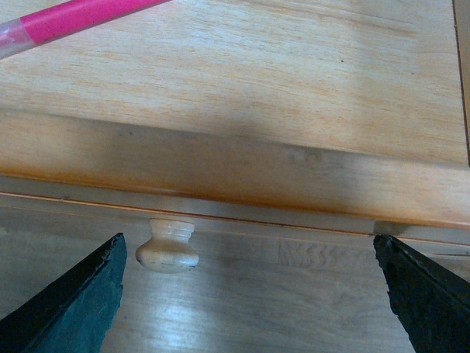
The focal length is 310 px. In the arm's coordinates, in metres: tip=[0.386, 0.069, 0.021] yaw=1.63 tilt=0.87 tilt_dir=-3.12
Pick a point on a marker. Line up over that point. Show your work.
Marker: pixel (91, 10)
Going straight down, the gripper lands at: (213, 271)
Gap right in the image ≈ -0.076 m
Gap up in the image ≈ 0.118 m
Image right, in the arm's axes = (cos(yaw), sin(yaw)) = (cos(1.63), sin(1.63)) = (-0.059, 0.998)
Image up, in the arm's axes = (-sin(yaw), cos(yaw)) = (-0.998, -0.059)
Move = gap right × image right + gap up × image up = -0.076 × (-0.059, 0.998) + 0.118 × (-0.998, -0.059) = (-0.113, -0.083) m
Target = tip + move = (0.386, 0.069) + (-0.113, -0.083) = (0.273, -0.014) m
Distance to move = √((-0.113)² + (-0.083)²) = 0.140 m
Lined up already (within 0.02 m)? 0.140 ≥ 0.02, so no
